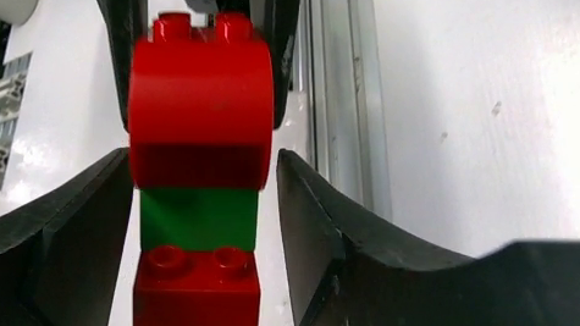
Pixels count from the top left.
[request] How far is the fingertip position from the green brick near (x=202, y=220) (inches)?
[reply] 1.1 in
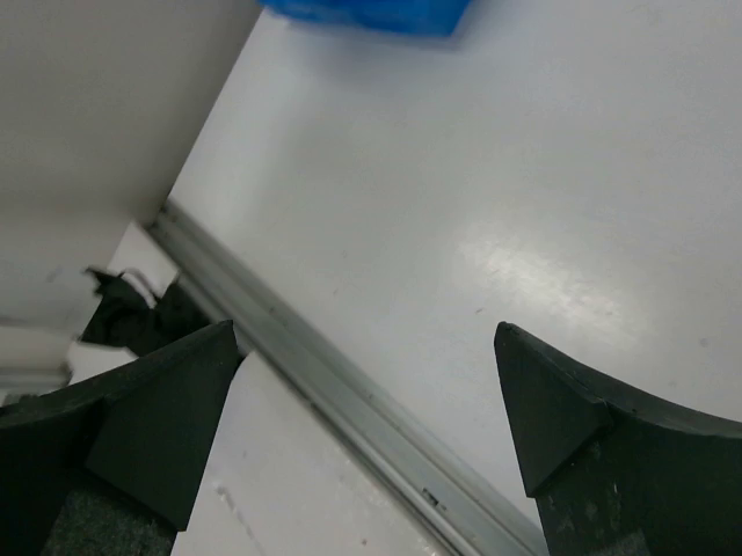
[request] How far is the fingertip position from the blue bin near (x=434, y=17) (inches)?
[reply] 15.2 in
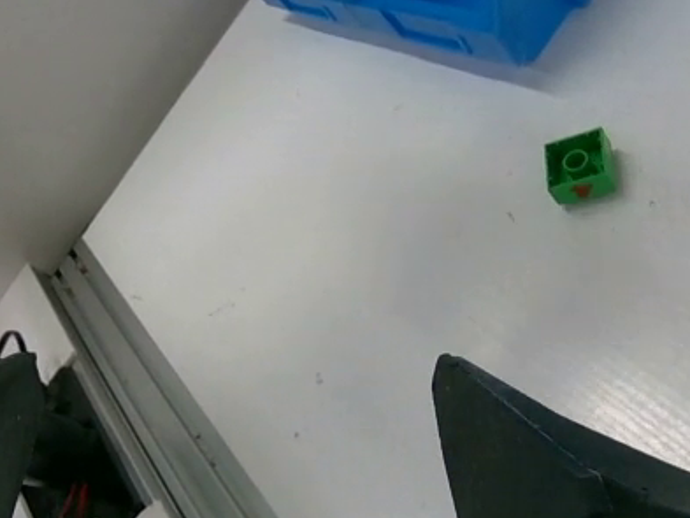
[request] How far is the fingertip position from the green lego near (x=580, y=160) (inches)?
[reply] 12.1 in
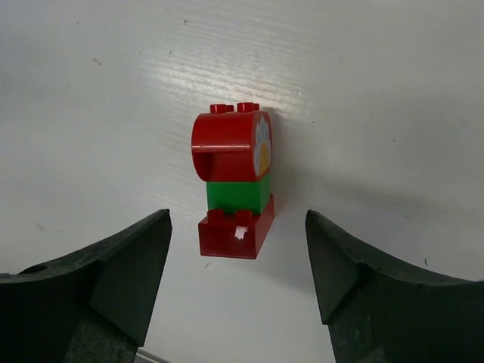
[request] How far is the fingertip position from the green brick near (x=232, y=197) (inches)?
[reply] 0.7 in
